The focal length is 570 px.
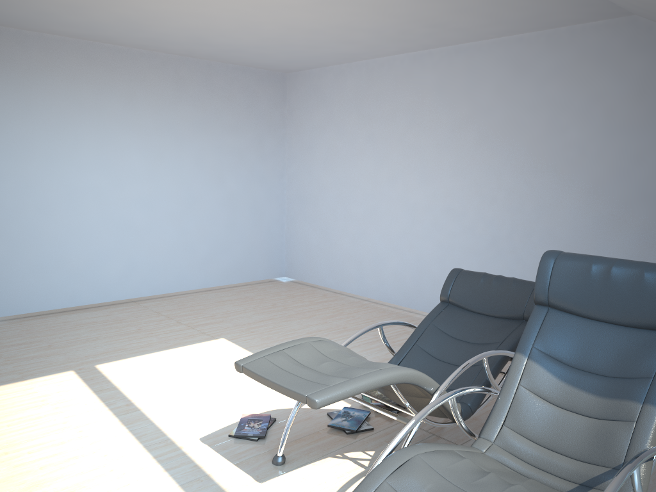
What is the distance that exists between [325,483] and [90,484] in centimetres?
121

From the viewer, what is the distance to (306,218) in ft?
25.8

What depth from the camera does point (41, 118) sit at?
19.3 feet

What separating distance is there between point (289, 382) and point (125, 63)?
514 cm

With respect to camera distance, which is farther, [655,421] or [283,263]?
[283,263]

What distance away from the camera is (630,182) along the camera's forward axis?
188 inches

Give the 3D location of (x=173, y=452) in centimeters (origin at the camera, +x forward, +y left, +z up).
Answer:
(327, 89, -119)

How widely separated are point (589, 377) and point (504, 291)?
3.90ft

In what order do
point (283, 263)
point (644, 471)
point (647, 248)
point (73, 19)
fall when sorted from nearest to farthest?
point (644, 471)
point (647, 248)
point (73, 19)
point (283, 263)

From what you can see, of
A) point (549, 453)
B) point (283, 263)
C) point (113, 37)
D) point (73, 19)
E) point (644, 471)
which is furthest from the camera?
point (283, 263)

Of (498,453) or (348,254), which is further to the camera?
(348,254)

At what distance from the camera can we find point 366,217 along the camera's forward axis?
23.1ft

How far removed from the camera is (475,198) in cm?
588

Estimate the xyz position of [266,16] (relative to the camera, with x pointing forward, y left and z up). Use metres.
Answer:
(4.95, 0.53, 2.00)

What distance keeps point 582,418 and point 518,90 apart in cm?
378

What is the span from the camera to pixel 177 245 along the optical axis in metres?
7.11

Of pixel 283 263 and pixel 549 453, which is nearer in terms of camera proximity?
pixel 549 453

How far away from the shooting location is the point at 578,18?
478cm

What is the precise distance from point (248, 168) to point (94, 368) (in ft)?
12.5

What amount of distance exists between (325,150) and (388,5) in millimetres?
3080

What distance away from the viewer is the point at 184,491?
114 inches

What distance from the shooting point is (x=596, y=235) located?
16.4 feet

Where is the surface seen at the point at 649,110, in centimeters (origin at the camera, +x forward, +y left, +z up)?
(461, -261, 110)
